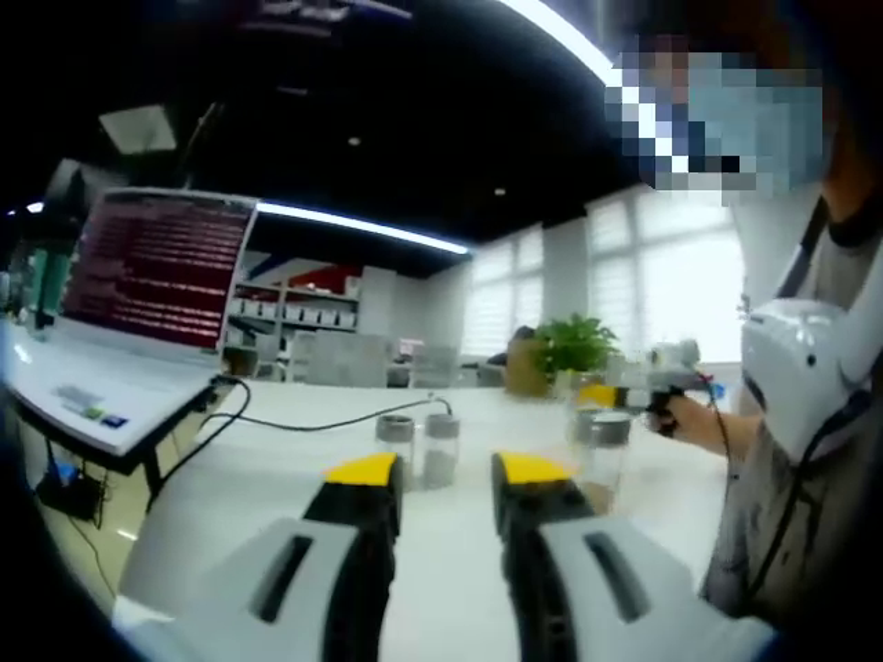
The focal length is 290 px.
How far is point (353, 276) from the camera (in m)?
5.308
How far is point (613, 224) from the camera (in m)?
2.570
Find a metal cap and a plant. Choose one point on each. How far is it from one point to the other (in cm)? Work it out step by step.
Metal cap: pixel (393, 428), depth ≈ 30.5 cm
Plant: pixel (577, 345), depth ≈ 107.1 cm
Difference in the image plane ≈ 58.3 cm
Depth difference = 107.1 − 30.5 = 76.6 cm
Total distance = √(difference in the image plane² + depth difference²) = √(58.3² + 76.6²) = 96.3 cm
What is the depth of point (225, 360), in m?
3.821
